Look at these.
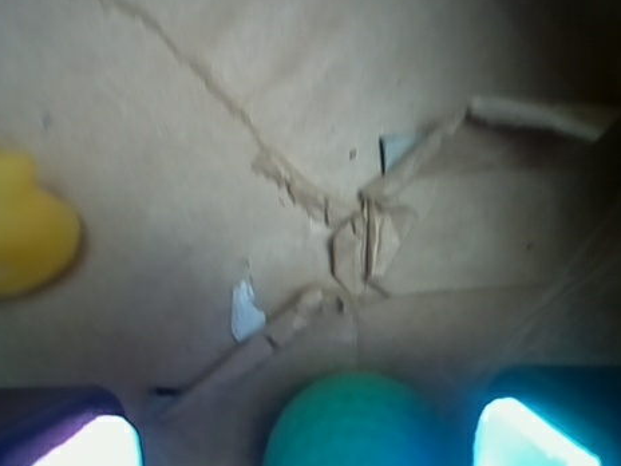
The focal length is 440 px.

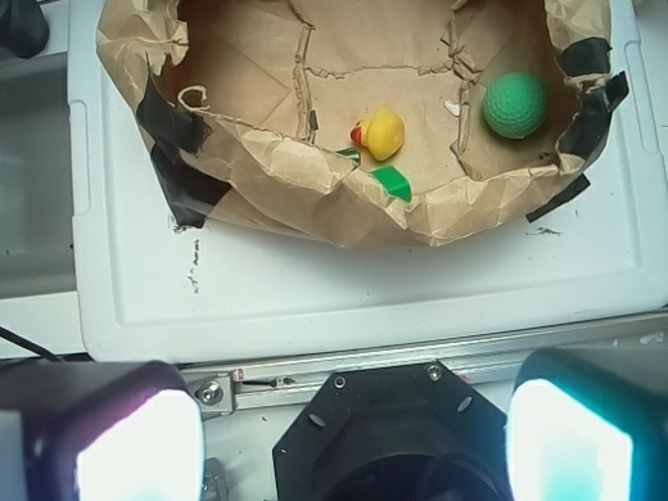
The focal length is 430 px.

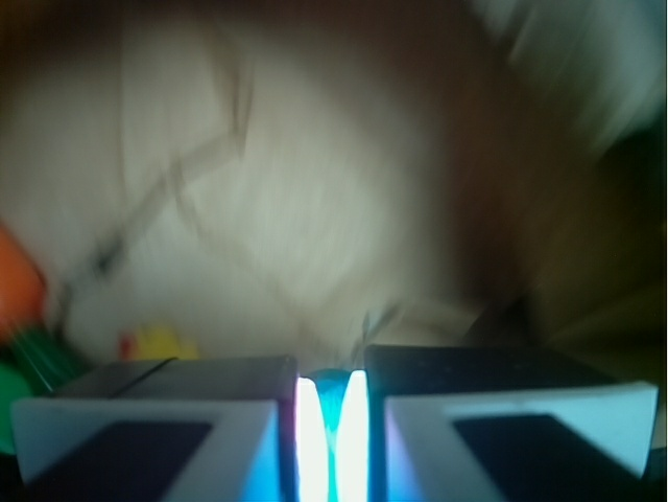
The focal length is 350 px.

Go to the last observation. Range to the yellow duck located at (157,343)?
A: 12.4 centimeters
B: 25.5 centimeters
A

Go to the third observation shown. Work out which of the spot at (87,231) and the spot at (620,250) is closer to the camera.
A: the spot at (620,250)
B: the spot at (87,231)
A

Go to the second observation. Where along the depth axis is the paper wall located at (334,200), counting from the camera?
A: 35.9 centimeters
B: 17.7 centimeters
B

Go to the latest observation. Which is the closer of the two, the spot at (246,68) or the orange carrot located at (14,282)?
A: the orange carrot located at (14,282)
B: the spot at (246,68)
A

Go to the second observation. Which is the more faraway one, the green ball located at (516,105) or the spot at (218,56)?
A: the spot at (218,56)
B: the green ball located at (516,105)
A

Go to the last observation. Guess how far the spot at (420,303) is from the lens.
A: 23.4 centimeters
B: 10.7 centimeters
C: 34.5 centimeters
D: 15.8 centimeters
D

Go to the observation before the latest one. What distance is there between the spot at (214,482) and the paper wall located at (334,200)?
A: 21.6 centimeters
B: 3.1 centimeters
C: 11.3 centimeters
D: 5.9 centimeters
A

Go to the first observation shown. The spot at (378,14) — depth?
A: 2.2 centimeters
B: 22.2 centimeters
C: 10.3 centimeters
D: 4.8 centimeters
C

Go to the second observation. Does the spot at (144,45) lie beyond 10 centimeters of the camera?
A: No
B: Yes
B

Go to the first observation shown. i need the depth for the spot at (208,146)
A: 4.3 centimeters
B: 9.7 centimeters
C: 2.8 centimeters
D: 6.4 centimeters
B

